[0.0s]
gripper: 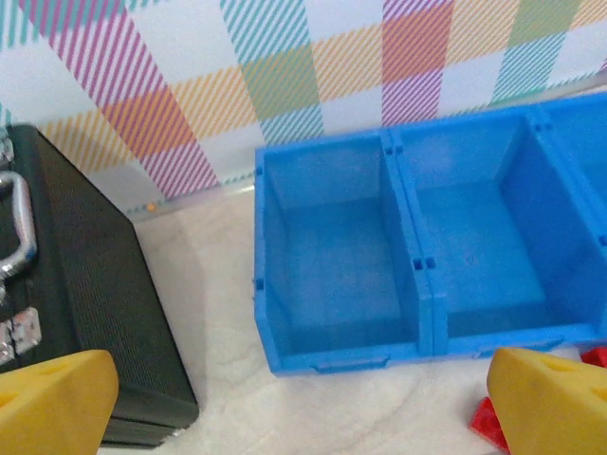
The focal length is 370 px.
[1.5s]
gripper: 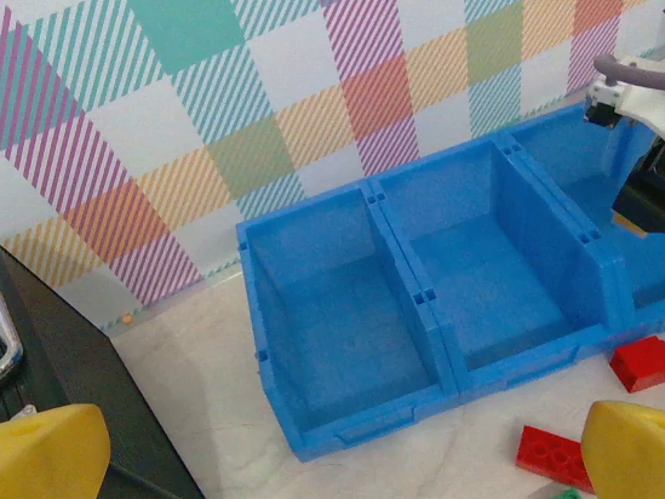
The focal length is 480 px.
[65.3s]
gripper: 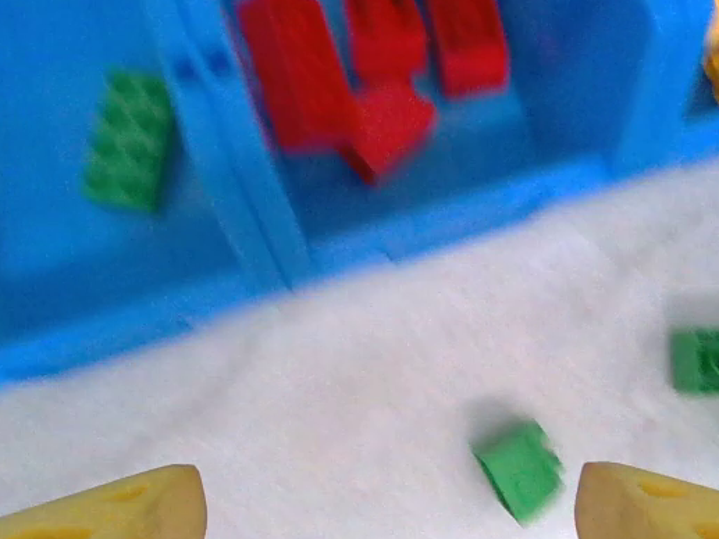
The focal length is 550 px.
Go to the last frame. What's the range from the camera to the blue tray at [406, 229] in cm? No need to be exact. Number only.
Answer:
22
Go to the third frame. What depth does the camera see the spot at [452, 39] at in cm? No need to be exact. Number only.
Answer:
26
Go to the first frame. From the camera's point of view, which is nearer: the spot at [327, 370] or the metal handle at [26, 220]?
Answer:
metal handle at [26, 220]
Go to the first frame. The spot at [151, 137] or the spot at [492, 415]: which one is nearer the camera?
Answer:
spot at [492, 415]
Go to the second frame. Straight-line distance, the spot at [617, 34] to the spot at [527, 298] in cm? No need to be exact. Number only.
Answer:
48
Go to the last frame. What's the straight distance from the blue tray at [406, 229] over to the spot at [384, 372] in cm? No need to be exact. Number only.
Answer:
8
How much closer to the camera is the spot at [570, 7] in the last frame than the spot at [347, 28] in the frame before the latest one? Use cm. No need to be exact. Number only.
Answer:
31
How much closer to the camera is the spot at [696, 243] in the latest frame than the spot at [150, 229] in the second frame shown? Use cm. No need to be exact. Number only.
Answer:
30
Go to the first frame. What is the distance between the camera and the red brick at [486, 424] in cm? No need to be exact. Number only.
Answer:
33
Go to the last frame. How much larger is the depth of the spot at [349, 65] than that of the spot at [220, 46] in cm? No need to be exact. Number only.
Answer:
10
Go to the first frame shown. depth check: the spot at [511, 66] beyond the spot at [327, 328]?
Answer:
Yes
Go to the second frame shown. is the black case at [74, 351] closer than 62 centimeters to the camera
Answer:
Yes
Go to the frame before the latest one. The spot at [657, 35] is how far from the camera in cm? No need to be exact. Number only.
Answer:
73
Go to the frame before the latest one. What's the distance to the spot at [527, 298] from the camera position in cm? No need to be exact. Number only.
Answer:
50
